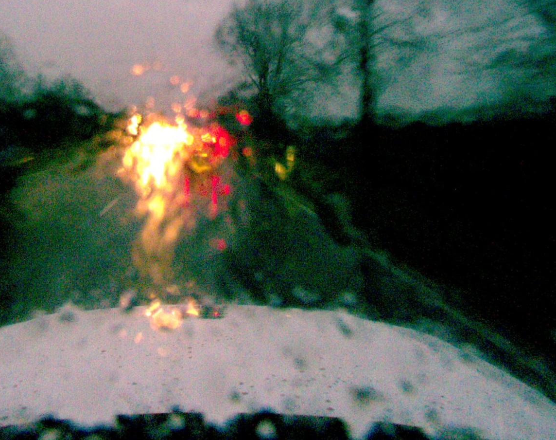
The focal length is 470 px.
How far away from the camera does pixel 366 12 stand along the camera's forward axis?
537 inches

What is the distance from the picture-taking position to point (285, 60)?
26693mm

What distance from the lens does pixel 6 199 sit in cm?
679

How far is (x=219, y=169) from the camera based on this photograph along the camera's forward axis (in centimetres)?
1835

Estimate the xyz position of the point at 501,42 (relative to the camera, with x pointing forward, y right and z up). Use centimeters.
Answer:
(1000, 440, 355)

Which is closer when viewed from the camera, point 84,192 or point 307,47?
point 84,192

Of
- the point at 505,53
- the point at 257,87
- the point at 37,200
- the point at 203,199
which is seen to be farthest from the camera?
the point at 257,87

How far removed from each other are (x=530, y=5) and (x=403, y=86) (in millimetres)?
6777

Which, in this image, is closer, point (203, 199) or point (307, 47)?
point (203, 199)

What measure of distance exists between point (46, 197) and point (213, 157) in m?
9.64

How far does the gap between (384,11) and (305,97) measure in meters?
15.2

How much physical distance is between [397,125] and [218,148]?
21.3 ft

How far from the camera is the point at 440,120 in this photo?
1298 centimetres

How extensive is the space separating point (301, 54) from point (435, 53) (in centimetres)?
1671

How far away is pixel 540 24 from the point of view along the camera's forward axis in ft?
31.4

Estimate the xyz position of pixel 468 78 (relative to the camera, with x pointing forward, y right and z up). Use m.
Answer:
(11.65, 4.34, 3.30)

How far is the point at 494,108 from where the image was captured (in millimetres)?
10317

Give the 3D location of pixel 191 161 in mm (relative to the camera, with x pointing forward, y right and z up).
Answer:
(18241, -3418, 2187)

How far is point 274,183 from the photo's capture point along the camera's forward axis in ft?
44.9

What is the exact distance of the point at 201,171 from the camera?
18.3 m

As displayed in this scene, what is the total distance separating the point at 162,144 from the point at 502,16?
3550cm

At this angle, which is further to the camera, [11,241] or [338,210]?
[338,210]

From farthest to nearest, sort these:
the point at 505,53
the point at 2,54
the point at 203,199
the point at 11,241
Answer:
the point at 2,54 → the point at 203,199 → the point at 505,53 → the point at 11,241
